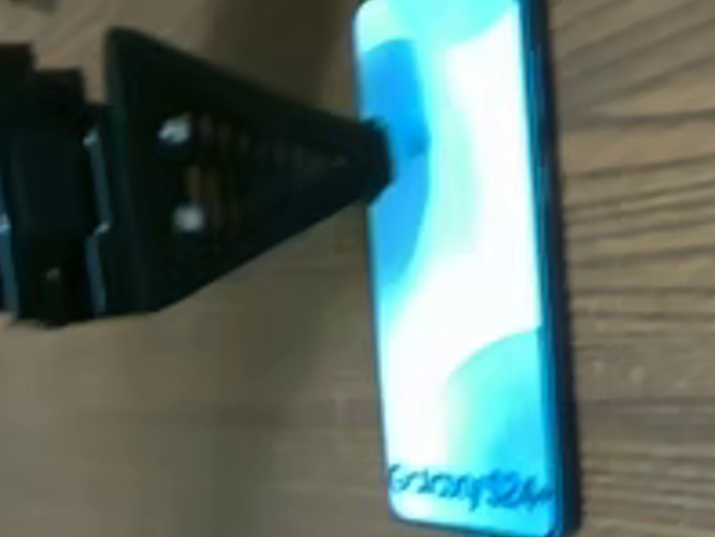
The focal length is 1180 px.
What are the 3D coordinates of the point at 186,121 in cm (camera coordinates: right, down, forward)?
(-4.1, -3.6, 30.1)

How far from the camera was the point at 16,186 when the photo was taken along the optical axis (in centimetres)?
29.0

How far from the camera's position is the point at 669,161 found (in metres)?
0.279

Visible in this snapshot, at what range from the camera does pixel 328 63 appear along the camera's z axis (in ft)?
1.290

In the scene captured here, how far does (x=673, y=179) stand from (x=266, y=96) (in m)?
0.106

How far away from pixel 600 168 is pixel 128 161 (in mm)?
115

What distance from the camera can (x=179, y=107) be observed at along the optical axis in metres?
0.297

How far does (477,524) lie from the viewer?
0.330 meters

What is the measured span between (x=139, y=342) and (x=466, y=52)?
0.797 feet

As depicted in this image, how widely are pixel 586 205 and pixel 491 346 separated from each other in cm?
4.9

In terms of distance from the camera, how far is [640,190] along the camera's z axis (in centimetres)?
28.7

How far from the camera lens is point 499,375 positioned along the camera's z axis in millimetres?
322

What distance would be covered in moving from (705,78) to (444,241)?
96 millimetres

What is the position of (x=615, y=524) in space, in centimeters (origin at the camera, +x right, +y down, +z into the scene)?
(6.7, 6.6, 29.7)

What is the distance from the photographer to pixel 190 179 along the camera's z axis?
1.003 feet

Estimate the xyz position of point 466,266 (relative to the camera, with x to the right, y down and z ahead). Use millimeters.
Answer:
(31, 0, 332)

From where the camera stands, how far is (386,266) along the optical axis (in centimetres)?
36.2

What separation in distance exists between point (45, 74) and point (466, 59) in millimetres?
109
